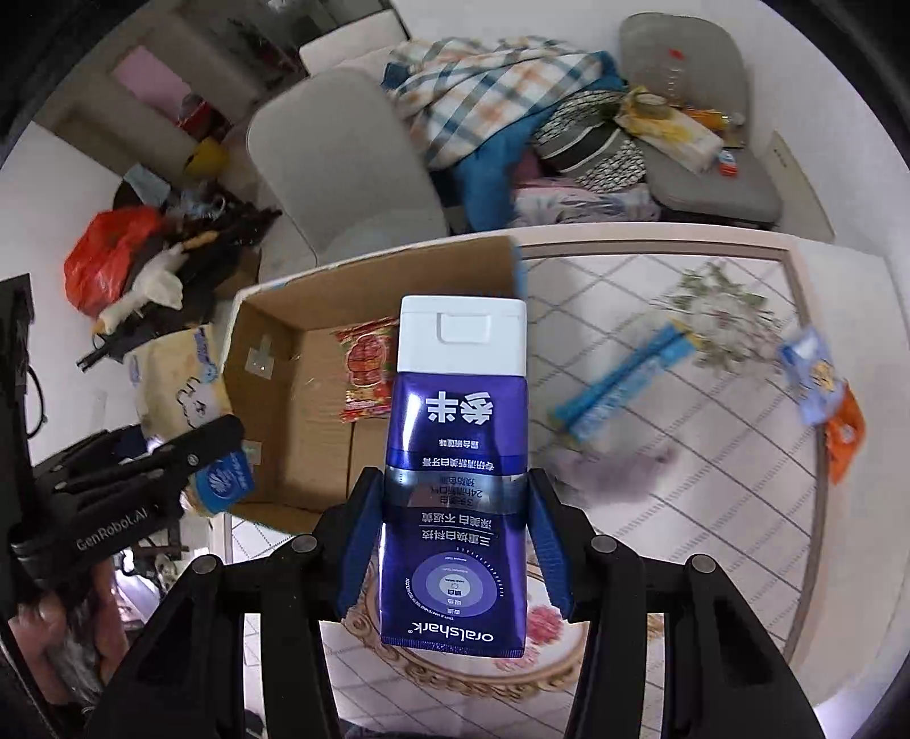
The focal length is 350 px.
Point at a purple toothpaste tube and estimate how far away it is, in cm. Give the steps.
Position in the image: (458, 455)
Endpoints: (385, 474), (526, 478)
Apparent size = √((526 - 385)² + (478 - 474)²) = 141 px
Physical size ≈ 4.6 cm
Distance from the camera = focal length × physical size / apparent size = 350 × 4.6 / 141 = 11.4 cm
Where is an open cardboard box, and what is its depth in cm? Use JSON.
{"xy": [273, 409], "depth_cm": 40.8}
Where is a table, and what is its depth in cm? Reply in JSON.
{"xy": [711, 500], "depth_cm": 25.7}
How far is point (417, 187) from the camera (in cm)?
71.6
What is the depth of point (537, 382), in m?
0.338
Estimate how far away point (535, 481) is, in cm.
10.6
